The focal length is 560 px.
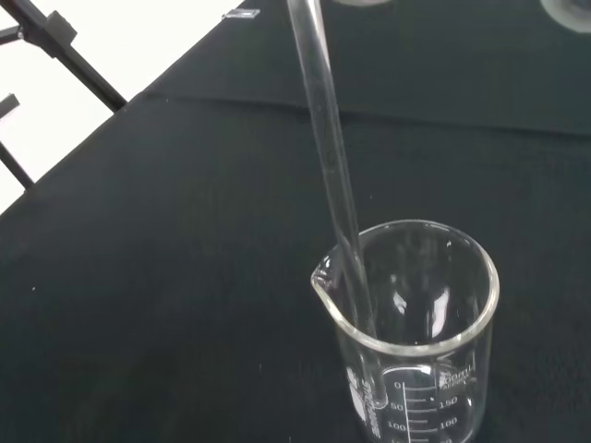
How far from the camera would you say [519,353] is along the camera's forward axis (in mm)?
300

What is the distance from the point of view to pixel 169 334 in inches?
13.88

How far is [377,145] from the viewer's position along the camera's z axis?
0.46 m

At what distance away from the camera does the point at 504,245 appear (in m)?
0.36

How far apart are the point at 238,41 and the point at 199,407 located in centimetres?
46.2

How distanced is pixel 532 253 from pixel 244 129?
0.896ft

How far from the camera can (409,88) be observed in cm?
51.1

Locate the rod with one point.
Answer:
(332,174)

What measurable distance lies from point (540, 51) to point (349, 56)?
17.8cm

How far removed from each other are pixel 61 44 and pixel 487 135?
1.392 feet

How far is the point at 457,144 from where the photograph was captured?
0.44m

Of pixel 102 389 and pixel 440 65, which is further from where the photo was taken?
pixel 440 65

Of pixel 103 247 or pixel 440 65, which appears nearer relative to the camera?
pixel 103 247

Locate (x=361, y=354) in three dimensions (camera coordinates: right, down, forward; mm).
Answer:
(24, 51, 218)

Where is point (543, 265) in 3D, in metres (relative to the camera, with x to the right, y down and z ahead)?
(0.146, 0.026, 0.339)

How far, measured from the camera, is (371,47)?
581 mm

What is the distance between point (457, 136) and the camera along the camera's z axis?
0.45m

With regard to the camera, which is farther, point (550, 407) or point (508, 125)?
point (508, 125)
